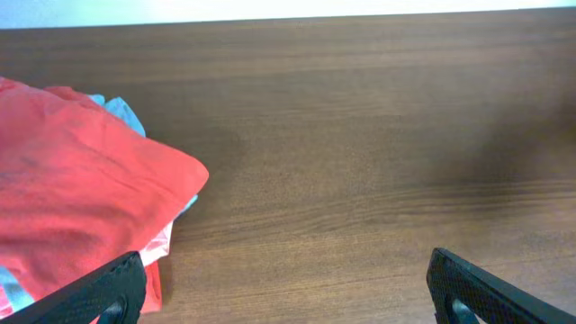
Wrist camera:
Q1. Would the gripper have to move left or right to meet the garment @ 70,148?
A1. left

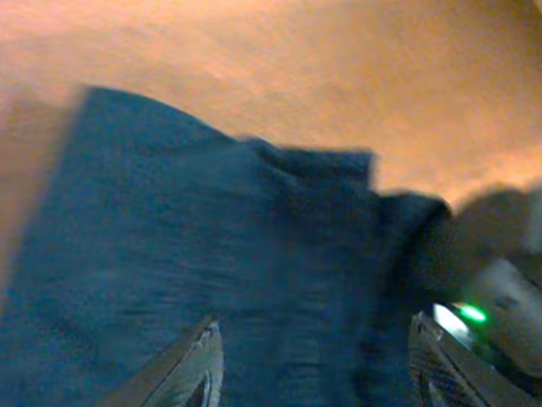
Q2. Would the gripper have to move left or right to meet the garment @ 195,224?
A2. left

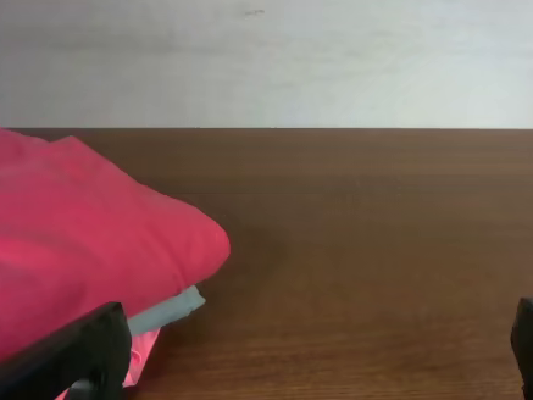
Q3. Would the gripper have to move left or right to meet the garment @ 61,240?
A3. left

